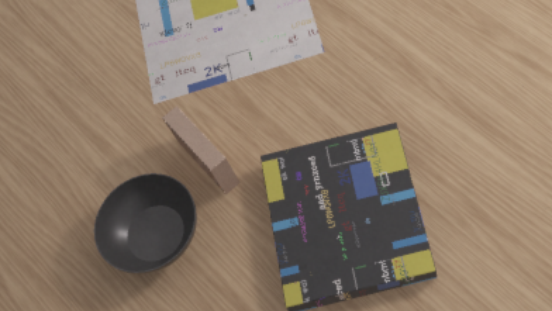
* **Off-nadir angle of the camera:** 28°
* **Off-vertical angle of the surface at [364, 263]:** 90°
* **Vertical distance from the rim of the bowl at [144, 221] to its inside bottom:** 3.5 cm
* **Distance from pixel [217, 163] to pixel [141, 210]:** 12.0 cm
